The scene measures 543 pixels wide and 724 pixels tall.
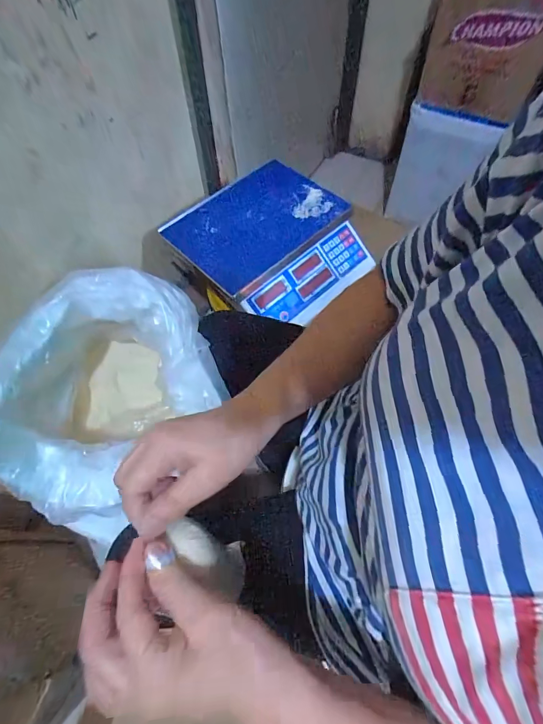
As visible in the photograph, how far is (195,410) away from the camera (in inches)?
20.51

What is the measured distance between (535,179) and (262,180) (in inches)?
22.53

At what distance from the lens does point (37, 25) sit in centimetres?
42.1

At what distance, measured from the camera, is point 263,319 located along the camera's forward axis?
0.56 meters

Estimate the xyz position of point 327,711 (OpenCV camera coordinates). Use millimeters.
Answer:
(32, 198, 201)

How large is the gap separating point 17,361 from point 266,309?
37.3 centimetres

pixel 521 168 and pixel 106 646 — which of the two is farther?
pixel 106 646

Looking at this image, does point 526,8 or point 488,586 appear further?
point 526,8

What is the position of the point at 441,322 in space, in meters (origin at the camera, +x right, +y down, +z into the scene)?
(0.103, -0.024, 0.216)

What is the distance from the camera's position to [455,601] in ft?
0.53

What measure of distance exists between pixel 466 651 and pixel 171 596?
0.517 ft

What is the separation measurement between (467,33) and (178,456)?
3.349 ft

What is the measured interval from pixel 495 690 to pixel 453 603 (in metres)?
0.03

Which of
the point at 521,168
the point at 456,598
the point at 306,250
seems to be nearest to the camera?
the point at 456,598

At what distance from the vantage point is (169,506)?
0.24 metres

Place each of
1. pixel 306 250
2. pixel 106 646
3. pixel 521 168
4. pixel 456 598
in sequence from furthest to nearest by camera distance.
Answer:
pixel 306 250 → pixel 106 646 → pixel 521 168 → pixel 456 598

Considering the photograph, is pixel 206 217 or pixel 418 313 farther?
pixel 206 217

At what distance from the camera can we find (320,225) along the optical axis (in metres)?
0.67

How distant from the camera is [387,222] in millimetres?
1278

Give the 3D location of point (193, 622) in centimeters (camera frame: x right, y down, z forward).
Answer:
(-4.5, 15.0, 20.4)

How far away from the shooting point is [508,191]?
19.0cm

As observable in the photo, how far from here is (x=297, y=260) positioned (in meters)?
0.63

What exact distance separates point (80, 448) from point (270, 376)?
336 mm
